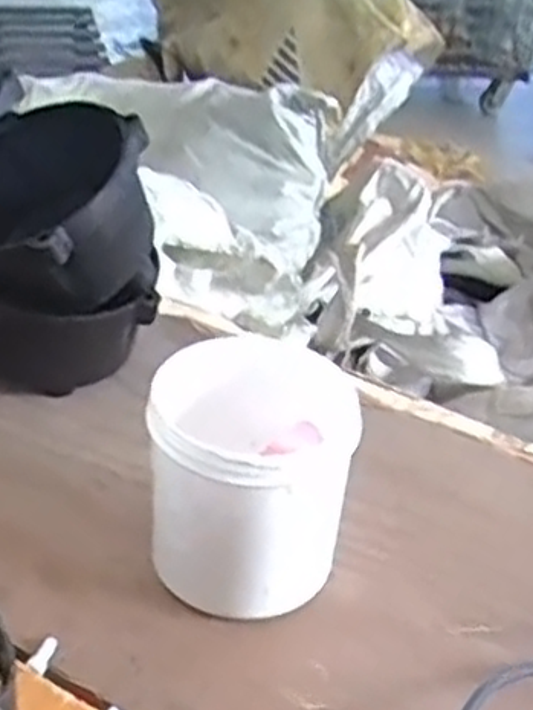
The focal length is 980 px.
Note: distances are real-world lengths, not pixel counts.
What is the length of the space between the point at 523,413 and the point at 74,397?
96.7 cm

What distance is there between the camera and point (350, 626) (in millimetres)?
472

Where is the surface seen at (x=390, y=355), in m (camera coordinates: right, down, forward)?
(0.207, 0.003, 1.660)

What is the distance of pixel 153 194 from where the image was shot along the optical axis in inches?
33.80

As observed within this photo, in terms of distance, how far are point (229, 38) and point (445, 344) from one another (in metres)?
0.916

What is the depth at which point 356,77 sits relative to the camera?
198.6 cm

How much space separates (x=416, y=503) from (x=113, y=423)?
0.617 feet

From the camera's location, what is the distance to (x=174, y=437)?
41.9 cm

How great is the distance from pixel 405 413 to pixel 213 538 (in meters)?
0.224

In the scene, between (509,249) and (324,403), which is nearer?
(324,403)

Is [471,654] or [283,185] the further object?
[283,185]

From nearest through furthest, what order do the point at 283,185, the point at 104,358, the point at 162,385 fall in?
1. the point at 162,385
2. the point at 104,358
3. the point at 283,185

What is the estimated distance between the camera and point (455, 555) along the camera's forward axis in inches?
20.53

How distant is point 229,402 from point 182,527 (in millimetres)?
61

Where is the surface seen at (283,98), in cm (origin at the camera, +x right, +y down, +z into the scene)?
(2.7, -41.3, 166.5)

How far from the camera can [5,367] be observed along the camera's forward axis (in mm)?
591

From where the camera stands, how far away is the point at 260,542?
441 millimetres

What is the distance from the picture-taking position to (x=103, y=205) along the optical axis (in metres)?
0.540

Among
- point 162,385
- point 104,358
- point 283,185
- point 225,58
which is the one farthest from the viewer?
point 225,58

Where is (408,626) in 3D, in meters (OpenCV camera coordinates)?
(0.070, 0.135, 0.474)

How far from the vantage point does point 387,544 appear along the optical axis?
524mm

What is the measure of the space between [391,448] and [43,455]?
0.209 meters

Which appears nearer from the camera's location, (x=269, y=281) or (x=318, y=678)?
(x=318, y=678)
